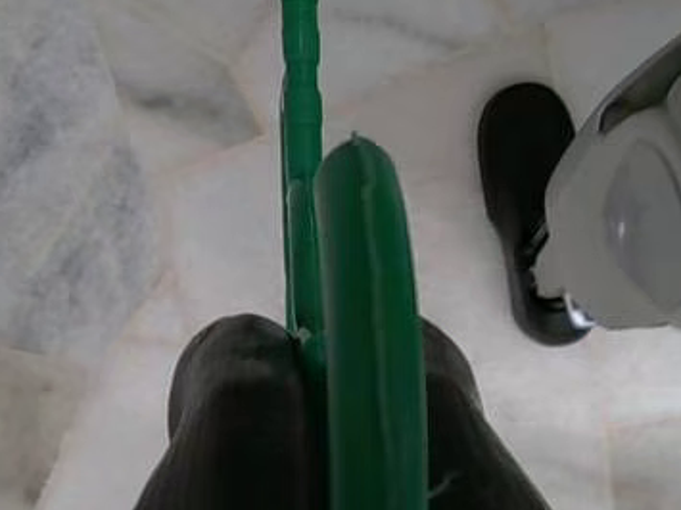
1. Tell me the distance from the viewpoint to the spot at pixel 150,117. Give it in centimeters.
~62.5 centimeters.
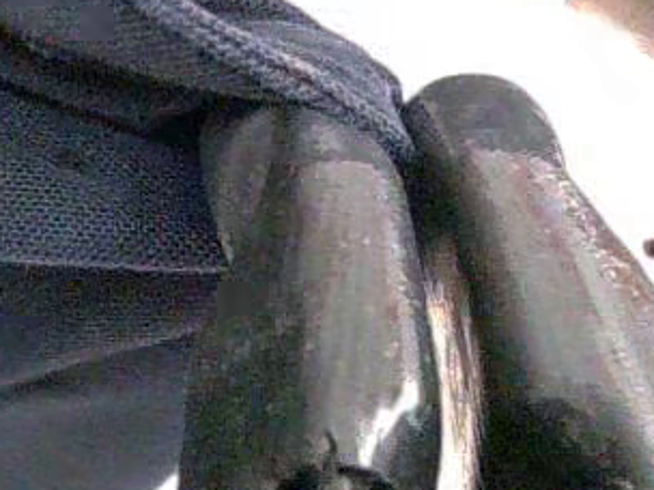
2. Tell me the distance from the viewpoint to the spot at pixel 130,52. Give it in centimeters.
~8.2 centimeters.
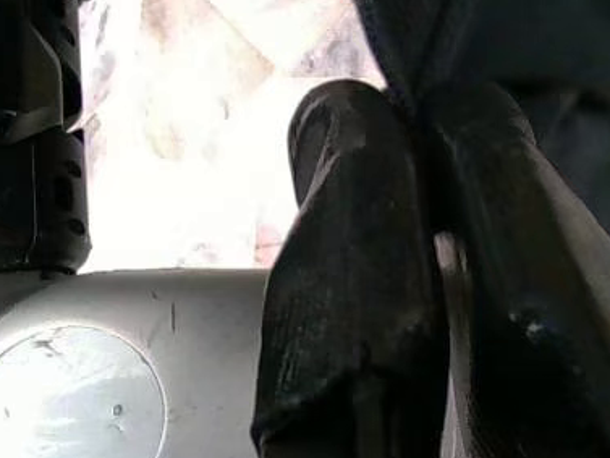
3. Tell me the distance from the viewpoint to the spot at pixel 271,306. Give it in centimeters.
~7.4 centimeters.
